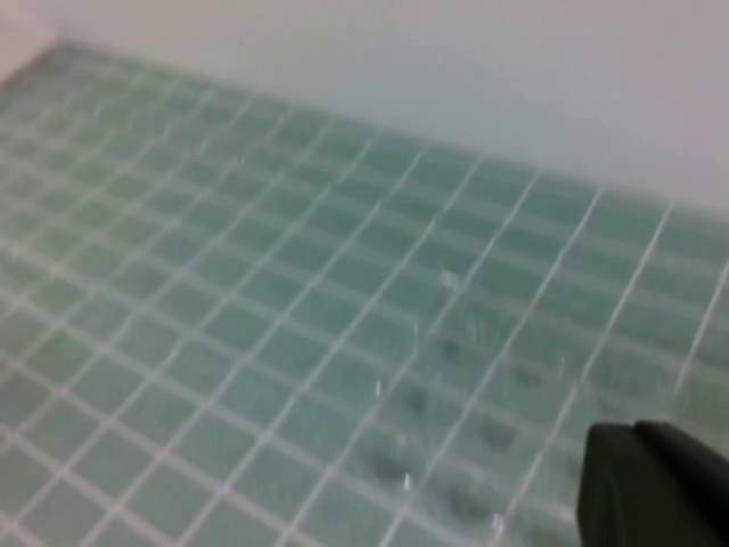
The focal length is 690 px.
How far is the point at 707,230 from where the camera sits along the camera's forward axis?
463mm

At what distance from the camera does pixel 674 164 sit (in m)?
0.45

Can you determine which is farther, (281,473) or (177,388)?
(177,388)

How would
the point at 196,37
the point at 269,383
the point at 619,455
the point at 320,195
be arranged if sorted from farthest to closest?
the point at 196,37 > the point at 320,195 > the point at 269,383 > the point at 619,455

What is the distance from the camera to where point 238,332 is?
0.46 meters

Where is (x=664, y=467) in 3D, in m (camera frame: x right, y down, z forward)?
(0.042, 0.025, 0.098)

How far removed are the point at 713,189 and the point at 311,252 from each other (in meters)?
0.27

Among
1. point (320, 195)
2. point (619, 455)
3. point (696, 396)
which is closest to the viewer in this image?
point (619, 455)

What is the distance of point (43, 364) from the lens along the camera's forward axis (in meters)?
0.47

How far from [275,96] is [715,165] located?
37.5 centimetres

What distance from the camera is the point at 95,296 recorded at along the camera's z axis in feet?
1.67

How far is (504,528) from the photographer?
35.3 centimetres

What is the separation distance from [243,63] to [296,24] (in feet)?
0.31

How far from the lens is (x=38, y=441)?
0.43 m

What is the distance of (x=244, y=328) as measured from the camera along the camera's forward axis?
0.46 meters

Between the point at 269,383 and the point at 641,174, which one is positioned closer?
the point at 269,383

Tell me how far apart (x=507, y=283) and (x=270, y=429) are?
18.0 centimetres

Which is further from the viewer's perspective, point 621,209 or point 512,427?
point 621,209

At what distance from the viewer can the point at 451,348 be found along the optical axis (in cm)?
42.9

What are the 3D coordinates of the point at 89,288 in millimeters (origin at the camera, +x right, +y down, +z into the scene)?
(-203, 0, 517)

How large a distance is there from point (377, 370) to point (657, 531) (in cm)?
34.5

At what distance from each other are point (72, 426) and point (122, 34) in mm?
432

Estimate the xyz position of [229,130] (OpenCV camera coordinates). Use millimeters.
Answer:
(-118, -140, 614)
